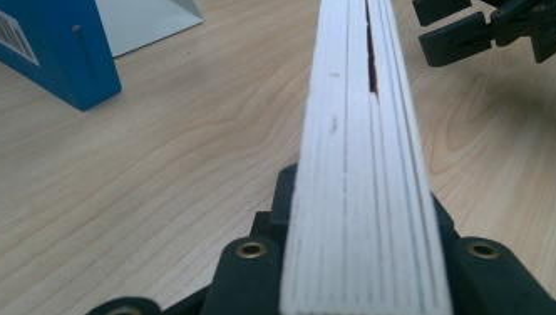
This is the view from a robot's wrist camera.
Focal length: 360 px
From the lens, point (x=538, y=196) is about 21.8 centimetres away.
Point (x=106, y=213) is more remote from the camera than point (x=138, y=314) by 11.5 centimetres.
Of point (x=119, y=171) and point (x=223, y=30), the camera is closer to point (x=119, y=171).
The depth of point (x=491, y=218) is 20.3 centimetres.
In camera coordinates, point (x=441, y=168) has a depth of 22.5 centimetres.
Measured point to point, point (x=491, y=218) and point (x=441, y=168) are 4.2 centimetres apart.
